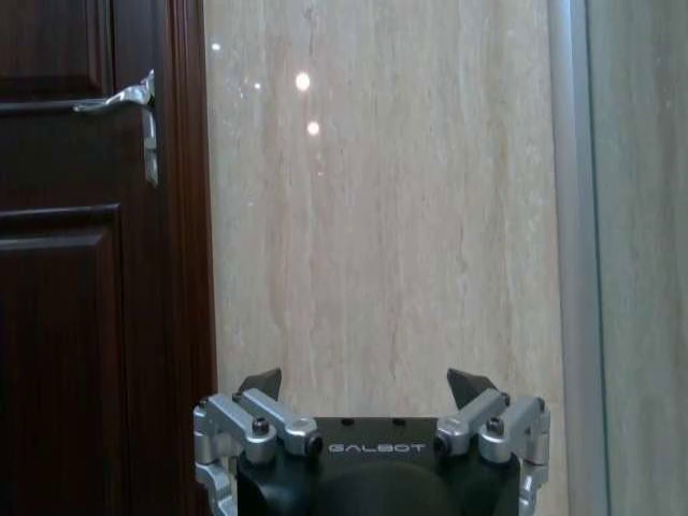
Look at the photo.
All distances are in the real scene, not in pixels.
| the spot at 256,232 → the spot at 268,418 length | 390 mm |
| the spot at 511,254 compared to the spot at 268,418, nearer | The spot at 268,418 |
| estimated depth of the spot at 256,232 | 505 mm |
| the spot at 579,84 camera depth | 496 mm |
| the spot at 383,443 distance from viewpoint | 130 mm |
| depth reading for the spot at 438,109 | 521 mm |
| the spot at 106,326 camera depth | 593 mm |
